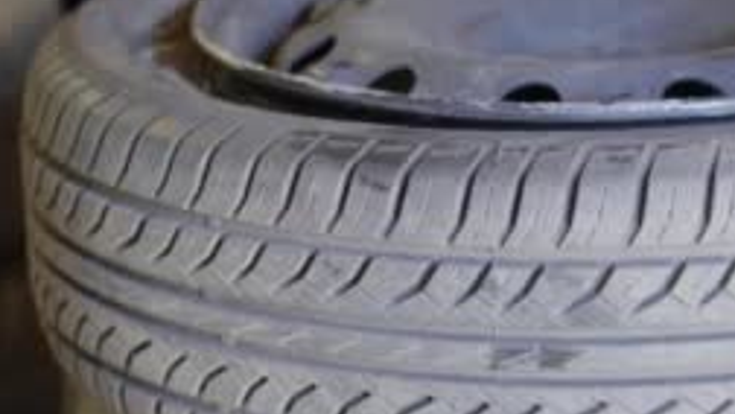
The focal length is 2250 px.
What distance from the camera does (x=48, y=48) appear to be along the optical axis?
140 cm

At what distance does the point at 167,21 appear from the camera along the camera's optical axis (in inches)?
58.9

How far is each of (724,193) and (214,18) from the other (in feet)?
1.58

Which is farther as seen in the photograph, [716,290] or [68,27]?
[68,27]

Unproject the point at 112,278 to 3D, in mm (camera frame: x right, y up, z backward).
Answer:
(-139, -39, -1246)

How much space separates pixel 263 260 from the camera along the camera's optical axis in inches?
45.7

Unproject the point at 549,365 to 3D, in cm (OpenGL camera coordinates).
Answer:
(9, -8, -112)

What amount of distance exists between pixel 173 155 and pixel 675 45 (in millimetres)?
358

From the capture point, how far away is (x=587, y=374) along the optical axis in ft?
3.66

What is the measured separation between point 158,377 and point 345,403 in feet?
0.42

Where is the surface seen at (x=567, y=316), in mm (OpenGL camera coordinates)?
(99, -54, -1109)

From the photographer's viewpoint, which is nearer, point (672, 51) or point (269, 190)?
point (269, 190)

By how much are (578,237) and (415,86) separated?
0.25 m

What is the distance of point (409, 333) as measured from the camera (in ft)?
3.71

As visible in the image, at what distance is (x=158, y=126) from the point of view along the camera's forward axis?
1.23 meters

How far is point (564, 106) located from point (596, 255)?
0.53ft

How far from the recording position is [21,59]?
242cm

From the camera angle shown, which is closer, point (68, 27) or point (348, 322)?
point (348, 322)

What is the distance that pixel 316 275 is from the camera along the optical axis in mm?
1147

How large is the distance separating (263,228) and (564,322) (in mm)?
164

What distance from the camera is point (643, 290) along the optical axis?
110 cm
